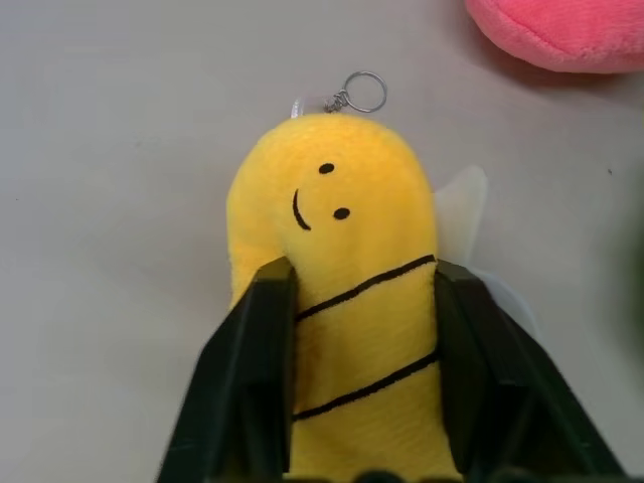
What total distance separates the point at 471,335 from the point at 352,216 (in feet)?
0.118

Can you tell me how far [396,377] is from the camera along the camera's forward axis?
83 millimetres

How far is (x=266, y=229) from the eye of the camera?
0.321 feet

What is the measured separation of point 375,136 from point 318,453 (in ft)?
0.243

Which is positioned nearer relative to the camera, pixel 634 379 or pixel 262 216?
pixel 262 216

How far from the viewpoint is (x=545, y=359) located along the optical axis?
6.9 cm

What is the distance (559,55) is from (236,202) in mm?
115

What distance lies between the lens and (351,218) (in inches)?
3.54

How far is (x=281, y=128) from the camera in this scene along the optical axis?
10.3cm

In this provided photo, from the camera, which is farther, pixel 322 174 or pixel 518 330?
pixel 322 174

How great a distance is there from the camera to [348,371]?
0.084 metres

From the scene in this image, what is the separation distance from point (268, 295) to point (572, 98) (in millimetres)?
152

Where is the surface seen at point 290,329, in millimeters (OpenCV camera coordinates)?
(-6, 17, 78)

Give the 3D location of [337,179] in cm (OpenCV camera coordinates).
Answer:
(0.4, -1.5, 9.2)

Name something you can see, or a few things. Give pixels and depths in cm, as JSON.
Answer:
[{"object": "yellow bee toy", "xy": [338, 211], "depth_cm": 9.1}]

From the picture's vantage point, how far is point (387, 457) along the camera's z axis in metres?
0.082

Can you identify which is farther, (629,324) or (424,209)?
(629,324)

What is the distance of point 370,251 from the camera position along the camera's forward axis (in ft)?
0.289
